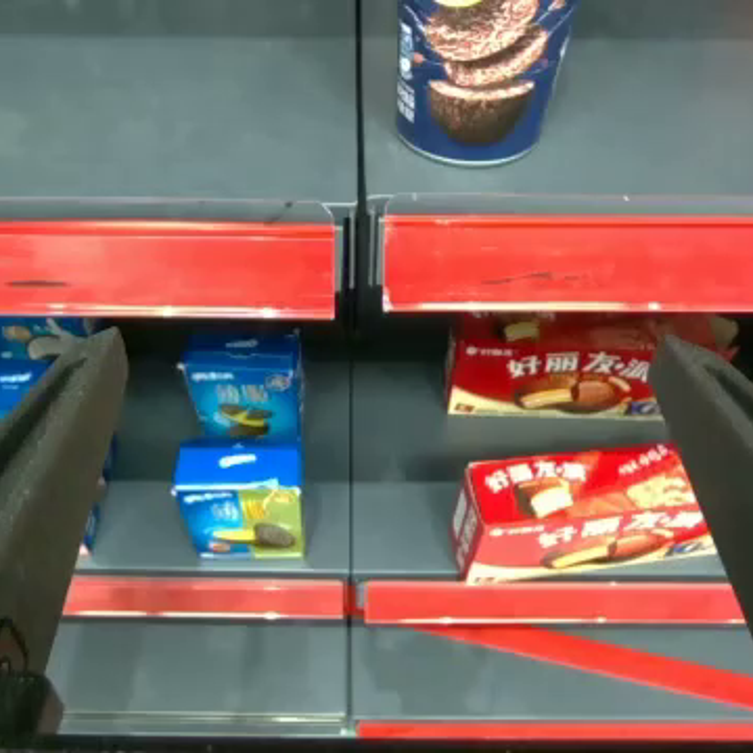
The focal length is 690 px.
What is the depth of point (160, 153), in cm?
30.5
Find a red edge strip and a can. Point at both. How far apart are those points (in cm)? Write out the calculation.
Red edge strip: at (609, 262), depth ≈ 27.3 cm
Can: at (480, 44), depth ≈ 24.5 cm
Offset in the image plane ≈ 9.3 cm
Depth offset = 27.3 − 24.5 = 2.8 cm
Total distance = √(offset in the image plane² + depth offset²) = √(9.3² + 2.8²) = 9.7 cm
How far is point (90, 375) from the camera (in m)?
0.108
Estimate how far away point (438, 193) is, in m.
0.275
